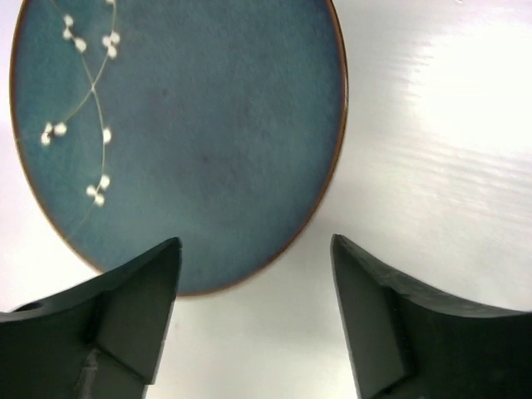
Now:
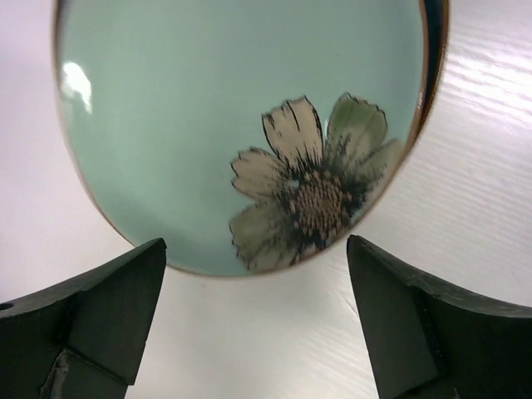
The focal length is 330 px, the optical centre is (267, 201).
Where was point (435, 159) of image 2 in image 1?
[370, 174]
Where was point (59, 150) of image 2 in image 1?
[31, 205]
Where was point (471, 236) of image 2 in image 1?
[418, 247]
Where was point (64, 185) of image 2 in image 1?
[38, 238]
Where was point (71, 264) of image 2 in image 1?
hidden
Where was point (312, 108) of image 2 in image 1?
moved
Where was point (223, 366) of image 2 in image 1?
out of view
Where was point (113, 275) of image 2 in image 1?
on the gripper
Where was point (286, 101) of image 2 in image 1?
moved
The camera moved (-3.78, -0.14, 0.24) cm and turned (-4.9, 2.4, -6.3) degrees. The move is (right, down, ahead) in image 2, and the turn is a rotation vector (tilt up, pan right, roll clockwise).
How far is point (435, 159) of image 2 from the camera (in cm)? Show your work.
Match in image 1: (370, 174)
Lens distortion: small
Without the rotation = (370, 174) rotated by (4.9, -2.4, 6.3) degrees = (360, 157)
Disparity in x = 360 - 435 = -75 px
Pixels from centre = 360 - 267 = 93 px
Depth = (focal length × move right - pixels from centre × move ahead) / disparity = (330 × (-3.78) - 93 × 0.24) / (-75) = (-1247.4 - 22.32) / (-75) = -1269.72 / (-75) = 16.9 cm
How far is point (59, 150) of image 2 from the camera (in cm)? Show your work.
Match in image 1: (31, 205)
Lens distortion: small
Without the rotation = (31, 205) rotated by (4.9, -2.4, 6.3) degrees = (11, 149)
Disparity in x = 11 - 59 = -48 px
Pixels from centre = 11 - 267 = -256 px
Depth = (focal length × move right - pixels from centre × move ahead) / disparity = (330 × (-3.78) - (-256) × 0.24) / (-48) = (-1247.4 - (-61.44)) / (-48) = -1185.96 / (-48) = 24.7 cm
